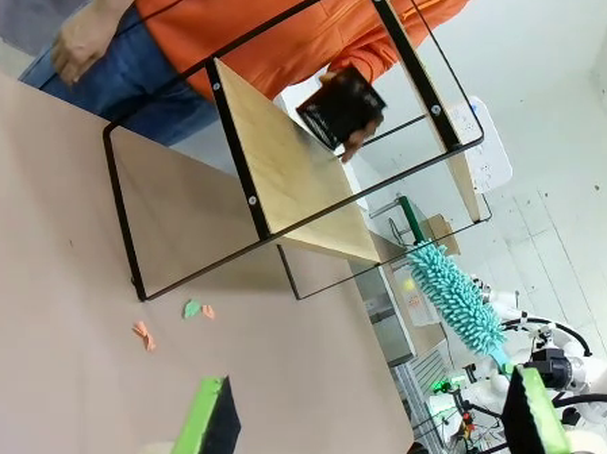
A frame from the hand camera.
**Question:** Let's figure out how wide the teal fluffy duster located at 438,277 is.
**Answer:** Something like 9.6 centimetres.

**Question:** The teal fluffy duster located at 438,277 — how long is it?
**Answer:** I'd put the teal fluffy duster located at 438,277 at 31.0 centimetres.

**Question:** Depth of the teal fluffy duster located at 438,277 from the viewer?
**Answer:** Somewhere near 100.7 centimetres.

